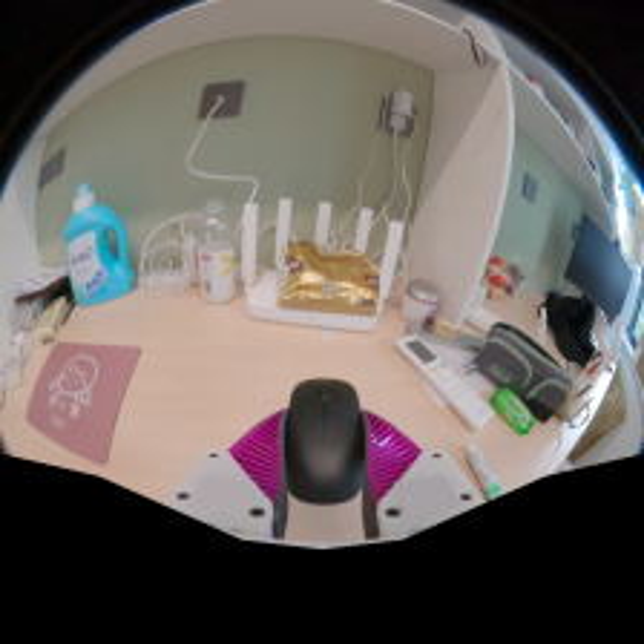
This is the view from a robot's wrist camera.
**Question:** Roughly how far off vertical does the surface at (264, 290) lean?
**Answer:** about 87 deg

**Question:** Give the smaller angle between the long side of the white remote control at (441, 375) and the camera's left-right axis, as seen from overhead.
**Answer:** about 57 deg

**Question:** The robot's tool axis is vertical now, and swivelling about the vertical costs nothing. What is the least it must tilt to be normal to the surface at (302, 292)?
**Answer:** about 54 deg

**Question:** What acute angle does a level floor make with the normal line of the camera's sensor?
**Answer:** about 36 deg

